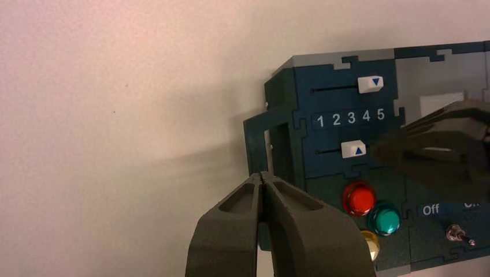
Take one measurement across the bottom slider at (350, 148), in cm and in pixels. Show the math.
Actual span ≈ 2.0 cm
Endpoints: (341, 150), (365, 147)
Apparent span = sqrt((365 - 341)^2 + (150 - 147)^2) = 24 px
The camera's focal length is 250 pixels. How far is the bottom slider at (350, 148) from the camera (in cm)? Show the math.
Depth = focal length * actual span / apparent span = 250 * 2.0 / 24 = 20.8 cm
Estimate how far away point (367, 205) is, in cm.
22.3
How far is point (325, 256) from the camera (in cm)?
6.9
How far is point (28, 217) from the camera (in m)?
0.270
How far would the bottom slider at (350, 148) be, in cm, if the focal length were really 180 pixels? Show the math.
Depth = focal length * actual span / apparent span = 180 * 2.0 / 24 = 15.0 cm
